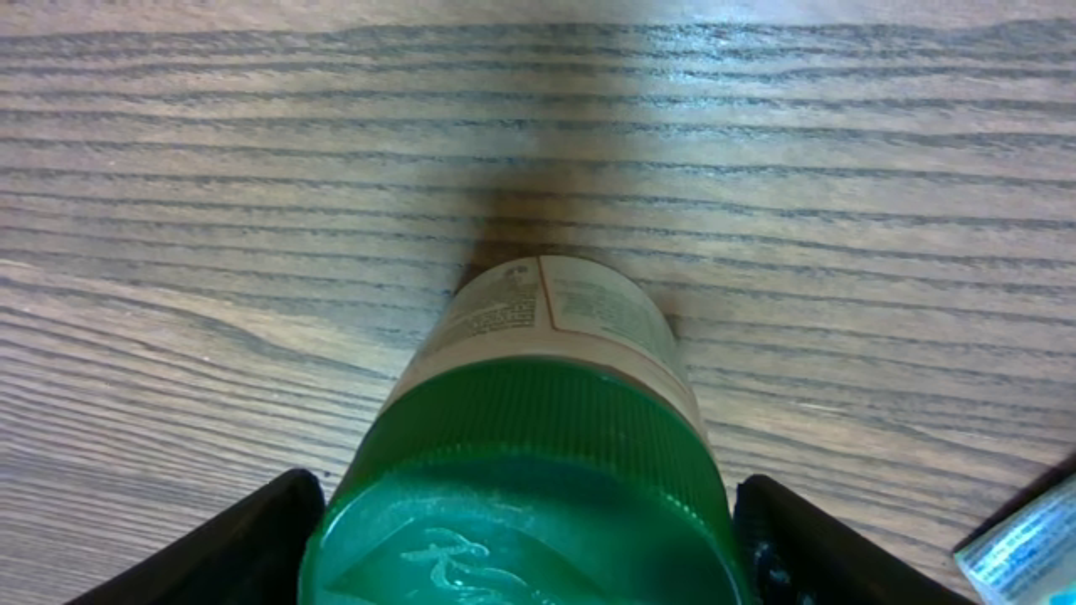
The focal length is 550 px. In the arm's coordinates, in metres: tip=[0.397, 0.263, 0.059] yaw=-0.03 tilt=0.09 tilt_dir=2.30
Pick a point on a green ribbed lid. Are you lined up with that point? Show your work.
Green ribbed lid: at (532, 505)
Spot straight below the gripper: (548, 344)
Gap right in the picture ≈ 0.001 m
Gap up in the picture ≈ 0.018 m, after correcting for the viewing angle (in raw pixels, the point is below the landing spot)
Picture right, in the arm's axes = (cos(yaw), sin(yaw)) = (cos(-0.03), sin(-0.03)) = (1.000, -0.030)
Picture up, in the arm's axes = (-sin(yaw), cos(yaw)) = (0.030, 1.000)
Move = gap right · picture right + gap up · picture up = 0.001 · (1.000, -0.030) + 0.018 · (0.030, 1.000) = (0.002, 0.018) m
Target = tip + move = (0.397, 0.263) + (0.002, 0.018) = (0.399, 0.281) m
Distance to move = √(0.002² + 0.018²) = 0.018 m
Lined up (within 0.02 m)? 0.018 < 0.02, so yes
